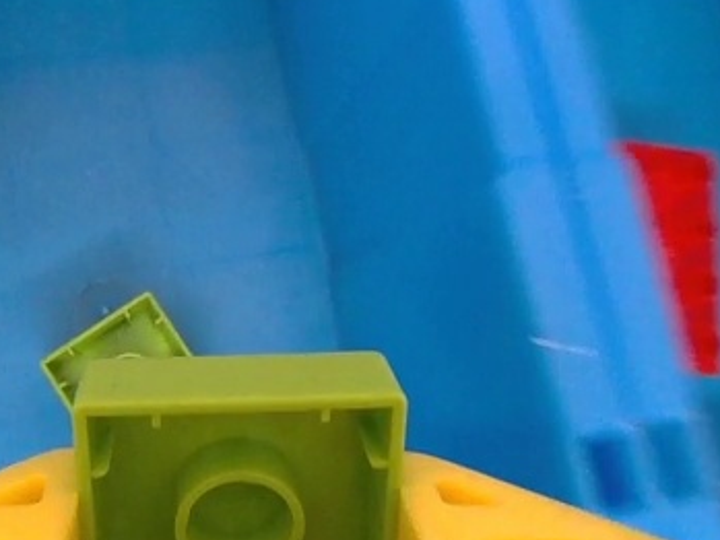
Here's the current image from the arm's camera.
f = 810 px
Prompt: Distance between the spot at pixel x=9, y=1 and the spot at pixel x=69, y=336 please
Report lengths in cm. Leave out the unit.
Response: 10.0

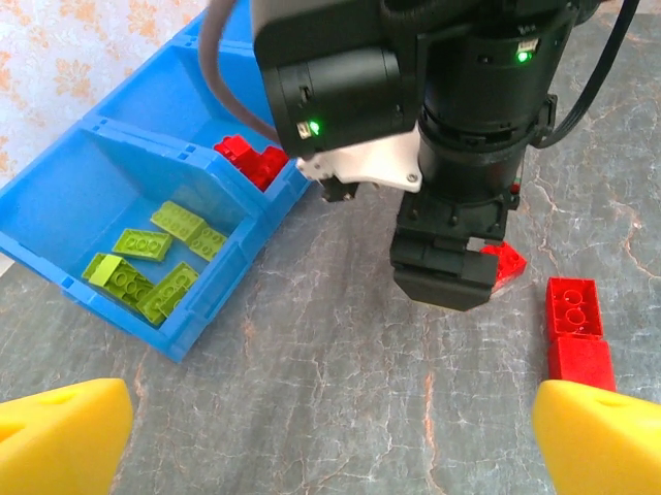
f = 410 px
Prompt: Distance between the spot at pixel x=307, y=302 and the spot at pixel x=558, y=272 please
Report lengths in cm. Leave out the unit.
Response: 22.3

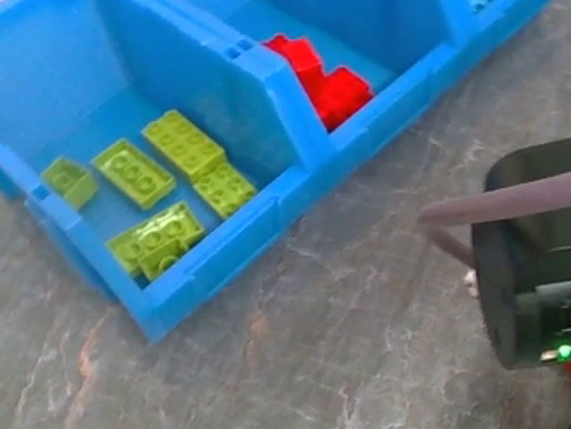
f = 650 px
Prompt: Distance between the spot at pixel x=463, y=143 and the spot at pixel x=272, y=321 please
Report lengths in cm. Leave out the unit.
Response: 20.2

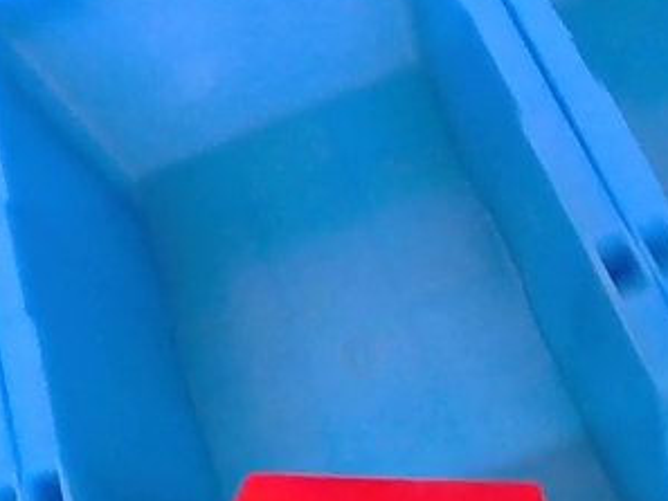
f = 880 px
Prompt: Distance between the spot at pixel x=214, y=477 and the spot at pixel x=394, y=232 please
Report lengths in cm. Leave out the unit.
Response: 11.2

